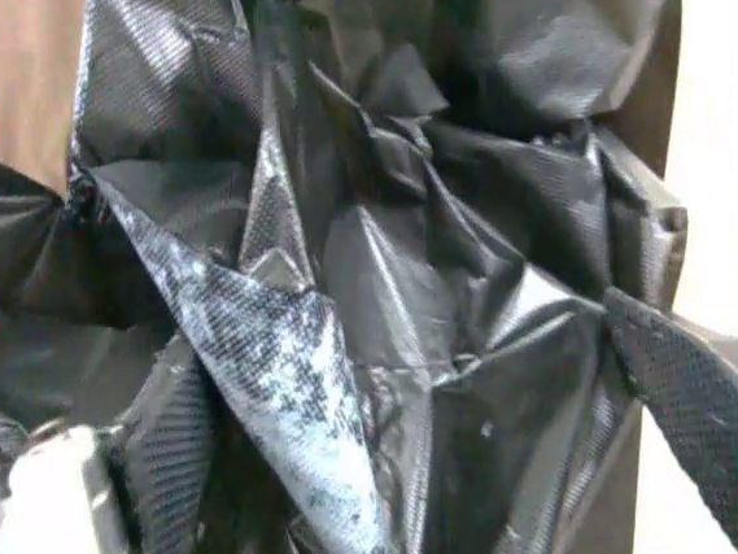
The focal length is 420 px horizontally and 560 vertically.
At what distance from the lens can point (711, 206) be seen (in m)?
0.262

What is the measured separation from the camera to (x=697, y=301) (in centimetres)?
27.4

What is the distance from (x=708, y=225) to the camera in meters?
0.265

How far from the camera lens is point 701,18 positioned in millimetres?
242

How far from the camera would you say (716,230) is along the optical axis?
0.265m
